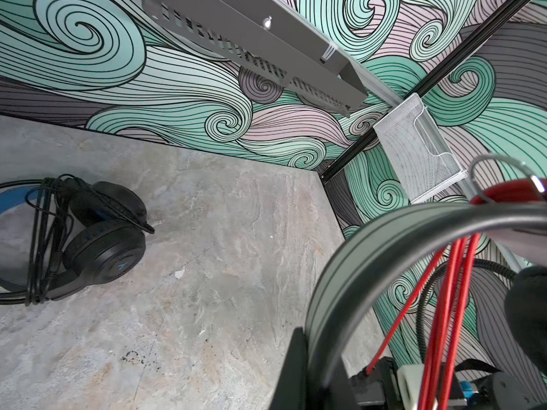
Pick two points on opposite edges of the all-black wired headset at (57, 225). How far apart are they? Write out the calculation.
True size ≈ 17.4 cm
Endpoints: (51, 177), (67, 296)
Size in pixels = √((67 − 51)² + (296 − 177)²) = 120 px
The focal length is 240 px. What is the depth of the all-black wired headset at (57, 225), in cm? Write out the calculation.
Distance from the camera = focal length × true size ÷ size in pixels = 240 × 17.4 ÷ 120 = 34.8 cm
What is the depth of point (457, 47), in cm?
68.9
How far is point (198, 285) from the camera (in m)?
0.486
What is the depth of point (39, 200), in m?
0.349
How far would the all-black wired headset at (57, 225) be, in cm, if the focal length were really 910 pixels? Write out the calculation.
Distance from the camera = focal length × true size ÷ size in pixels = 910 × 17.4 ÷ 120 = 131.9 cm
